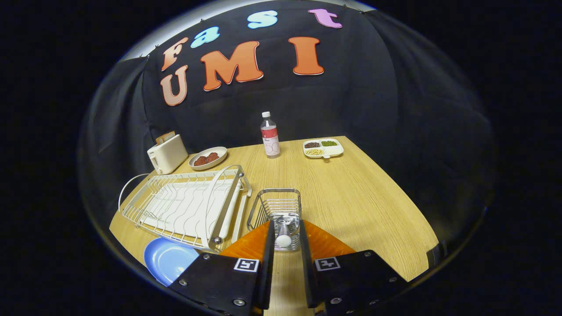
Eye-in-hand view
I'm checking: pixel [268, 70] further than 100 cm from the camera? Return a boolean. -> False
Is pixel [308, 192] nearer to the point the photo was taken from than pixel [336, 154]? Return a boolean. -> True
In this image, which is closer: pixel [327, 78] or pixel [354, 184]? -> pixel [354, 184]
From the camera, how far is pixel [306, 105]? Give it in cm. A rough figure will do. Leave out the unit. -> 62
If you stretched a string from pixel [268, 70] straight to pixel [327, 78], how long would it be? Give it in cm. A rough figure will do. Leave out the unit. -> 28
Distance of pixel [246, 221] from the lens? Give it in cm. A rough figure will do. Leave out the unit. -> 27
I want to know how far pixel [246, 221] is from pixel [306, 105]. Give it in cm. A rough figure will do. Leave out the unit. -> 59
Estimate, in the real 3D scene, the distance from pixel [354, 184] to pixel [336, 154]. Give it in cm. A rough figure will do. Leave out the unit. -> 16
